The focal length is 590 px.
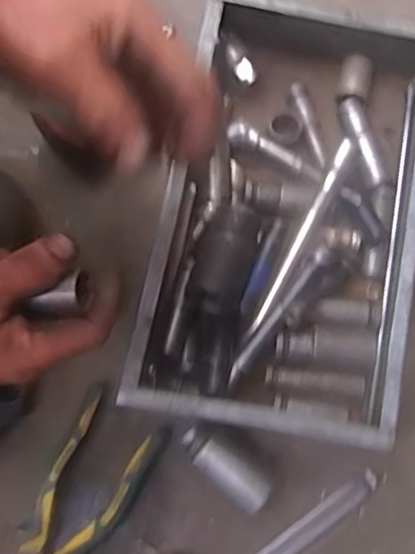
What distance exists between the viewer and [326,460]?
474 millimetres

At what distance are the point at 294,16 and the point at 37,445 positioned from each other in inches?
15.65

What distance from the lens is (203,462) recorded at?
44.6 centimetres

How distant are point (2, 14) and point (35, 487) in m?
0.334

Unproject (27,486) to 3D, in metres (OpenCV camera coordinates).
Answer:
(-0.138, 0.162, 0.454)

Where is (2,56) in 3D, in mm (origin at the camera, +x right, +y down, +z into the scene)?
(-96, -103, 287)

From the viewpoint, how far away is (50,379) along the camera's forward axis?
1.548ft

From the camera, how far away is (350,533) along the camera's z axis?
477mm

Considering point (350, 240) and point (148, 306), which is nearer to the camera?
point (148, 306)

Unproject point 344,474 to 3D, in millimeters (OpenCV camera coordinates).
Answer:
(111, 161, 471)

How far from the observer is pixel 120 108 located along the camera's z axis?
0.949 ft

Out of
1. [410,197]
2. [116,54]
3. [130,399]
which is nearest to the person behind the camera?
[116,54]

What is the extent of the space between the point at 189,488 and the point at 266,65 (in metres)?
0.378

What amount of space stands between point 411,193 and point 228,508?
0.932 feet

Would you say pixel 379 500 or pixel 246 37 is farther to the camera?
pixel 246 37

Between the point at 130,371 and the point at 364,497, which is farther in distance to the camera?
the point at 364,497

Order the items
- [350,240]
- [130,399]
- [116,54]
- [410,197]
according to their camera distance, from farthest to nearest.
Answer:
[350,240] → [410,197] → [130,399] → [116,54]

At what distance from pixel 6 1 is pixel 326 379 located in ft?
1.107

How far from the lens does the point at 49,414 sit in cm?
46.8

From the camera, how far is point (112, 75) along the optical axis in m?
0.284

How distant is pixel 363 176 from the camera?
50.5 cm

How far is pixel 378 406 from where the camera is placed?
0.414 metres

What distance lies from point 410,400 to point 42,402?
1.000 feet
